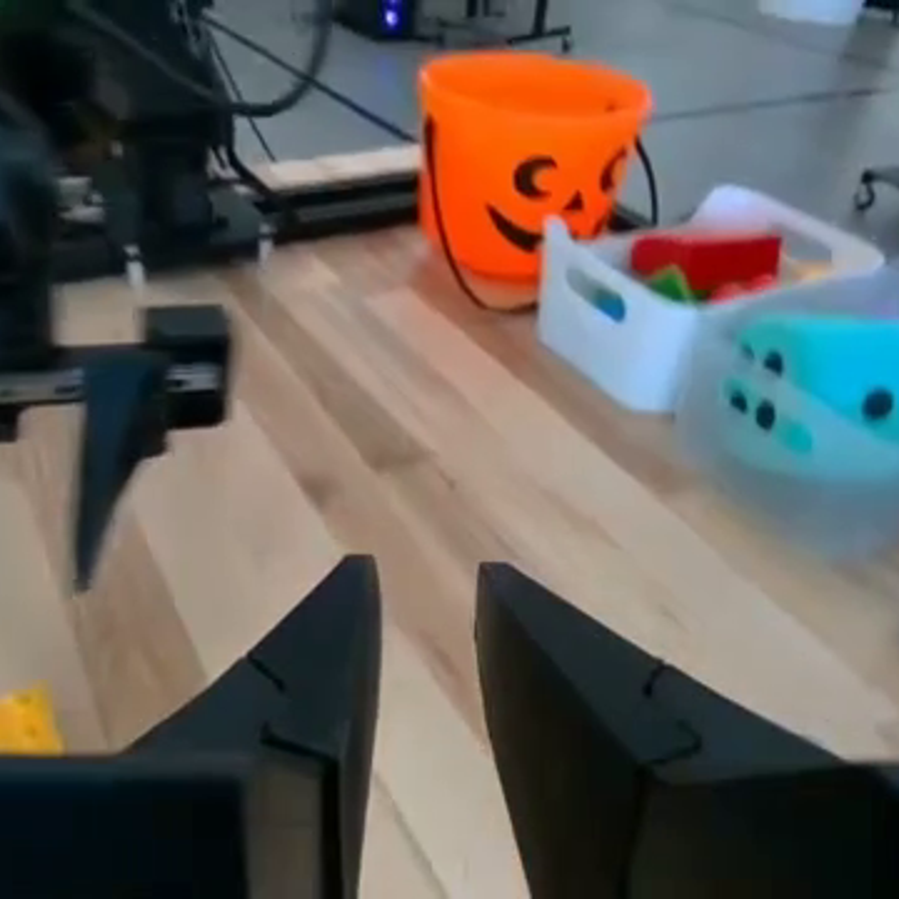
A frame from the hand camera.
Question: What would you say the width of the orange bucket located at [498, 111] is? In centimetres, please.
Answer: approximately 14.7 cm

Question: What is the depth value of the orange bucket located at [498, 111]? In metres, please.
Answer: approximately 0.553 m

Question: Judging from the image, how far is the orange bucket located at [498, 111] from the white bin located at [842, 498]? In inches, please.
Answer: approximately 13.0 in

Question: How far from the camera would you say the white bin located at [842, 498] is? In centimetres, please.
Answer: approximately 39.6 cm

